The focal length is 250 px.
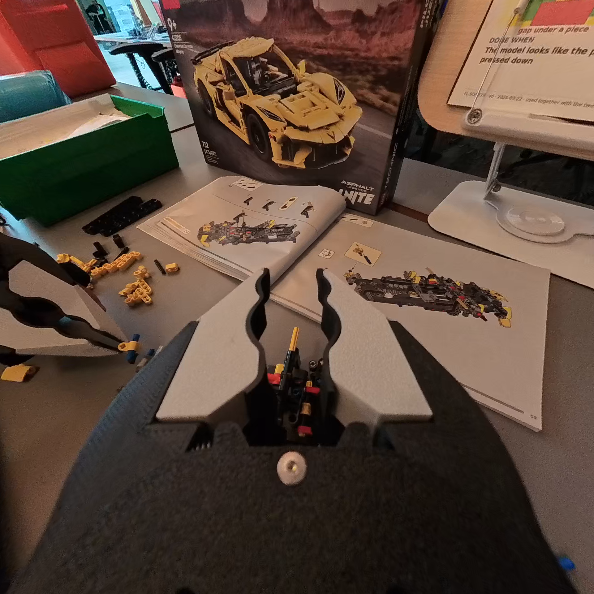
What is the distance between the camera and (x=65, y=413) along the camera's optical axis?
0.22 m

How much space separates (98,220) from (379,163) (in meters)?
0.44

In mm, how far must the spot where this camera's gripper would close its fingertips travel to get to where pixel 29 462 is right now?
258

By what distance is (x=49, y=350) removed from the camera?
19.6 cm

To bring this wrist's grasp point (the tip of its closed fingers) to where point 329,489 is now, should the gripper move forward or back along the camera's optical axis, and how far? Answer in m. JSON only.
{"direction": "back", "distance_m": 0.106}

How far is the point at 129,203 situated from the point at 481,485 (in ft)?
1.78

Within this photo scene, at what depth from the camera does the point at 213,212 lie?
407mm

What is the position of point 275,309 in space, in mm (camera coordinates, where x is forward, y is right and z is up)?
(275, -24, -14)

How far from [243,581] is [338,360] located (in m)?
0.05

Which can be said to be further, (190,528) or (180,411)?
(180,411)

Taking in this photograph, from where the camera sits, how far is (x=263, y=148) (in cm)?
41.4

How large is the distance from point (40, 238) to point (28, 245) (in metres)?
0.26

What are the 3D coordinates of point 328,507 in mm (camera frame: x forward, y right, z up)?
(44, 6, -38)

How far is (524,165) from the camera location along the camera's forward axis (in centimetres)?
173.4

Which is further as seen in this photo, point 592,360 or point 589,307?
point 589,307

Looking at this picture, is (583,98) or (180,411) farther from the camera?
(583,98)

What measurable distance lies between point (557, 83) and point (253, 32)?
12.84 inches

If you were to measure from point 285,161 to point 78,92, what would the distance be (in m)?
1.19

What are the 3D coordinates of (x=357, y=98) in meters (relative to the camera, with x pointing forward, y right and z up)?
(0.289, 0.070, 0.230)

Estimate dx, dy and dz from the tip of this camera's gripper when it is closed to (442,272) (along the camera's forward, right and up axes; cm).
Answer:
(14.0, 17.1, 1.4)

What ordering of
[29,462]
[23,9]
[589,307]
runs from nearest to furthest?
1. [29,462]
2. [589,307]
3. [23,9]

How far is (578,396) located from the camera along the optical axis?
201 mm

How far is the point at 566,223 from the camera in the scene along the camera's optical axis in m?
0.33

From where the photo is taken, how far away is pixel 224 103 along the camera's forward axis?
40.2 centimetres

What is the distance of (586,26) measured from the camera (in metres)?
0.19

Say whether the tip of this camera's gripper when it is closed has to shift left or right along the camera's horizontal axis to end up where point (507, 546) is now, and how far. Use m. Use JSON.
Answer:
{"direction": "right", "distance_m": 0.035}

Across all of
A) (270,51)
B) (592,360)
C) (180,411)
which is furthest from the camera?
(270,51)
